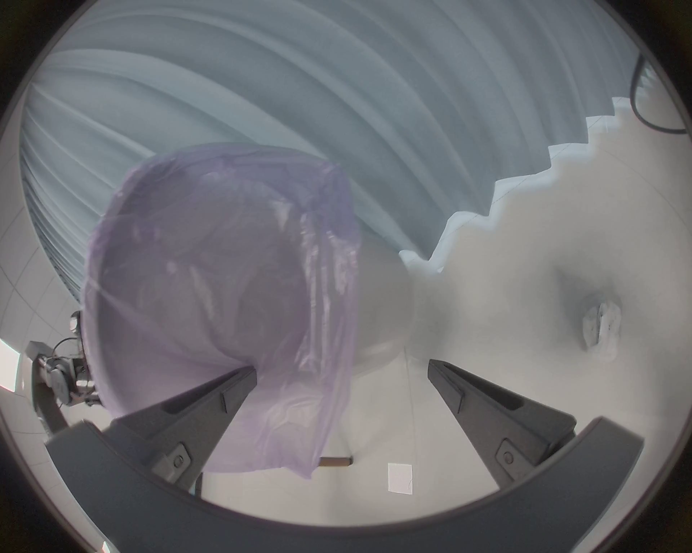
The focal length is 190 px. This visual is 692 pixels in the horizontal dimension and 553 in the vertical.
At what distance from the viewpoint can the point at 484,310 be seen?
35.2 cm

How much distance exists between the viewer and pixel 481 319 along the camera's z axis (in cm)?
34.9

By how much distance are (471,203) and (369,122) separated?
32.2cm

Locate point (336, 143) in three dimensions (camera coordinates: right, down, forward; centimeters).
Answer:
(-1.8, -26.5, 32.2)

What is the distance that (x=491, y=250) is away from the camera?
1.284ft

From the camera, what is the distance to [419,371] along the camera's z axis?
1.379 feet

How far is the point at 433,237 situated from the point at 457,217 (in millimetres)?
114

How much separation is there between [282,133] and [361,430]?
76.4 centimetres

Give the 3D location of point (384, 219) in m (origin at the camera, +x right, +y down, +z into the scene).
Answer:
(0.093, -0.137, 0.424)

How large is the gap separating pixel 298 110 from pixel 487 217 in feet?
1.747

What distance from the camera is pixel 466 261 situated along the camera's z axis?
17.32 inches

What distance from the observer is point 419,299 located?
52.4cm

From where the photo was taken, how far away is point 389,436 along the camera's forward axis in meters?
0.380

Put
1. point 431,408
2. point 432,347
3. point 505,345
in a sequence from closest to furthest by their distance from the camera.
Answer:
point 505,345, point 431,408, point 432,347

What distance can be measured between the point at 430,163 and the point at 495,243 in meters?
0.256

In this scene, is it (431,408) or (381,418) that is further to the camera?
(381,418)

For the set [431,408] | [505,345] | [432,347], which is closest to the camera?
[505,345]

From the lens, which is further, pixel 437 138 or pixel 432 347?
pixel 432 347

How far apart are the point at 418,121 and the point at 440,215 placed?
0.881 ft

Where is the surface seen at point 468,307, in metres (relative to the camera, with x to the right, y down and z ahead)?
(0.290, 0.072, 0.388)

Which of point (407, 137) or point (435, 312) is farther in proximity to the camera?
point (435, 312)

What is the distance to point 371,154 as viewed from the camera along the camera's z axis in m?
0.359

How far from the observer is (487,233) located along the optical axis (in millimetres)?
416
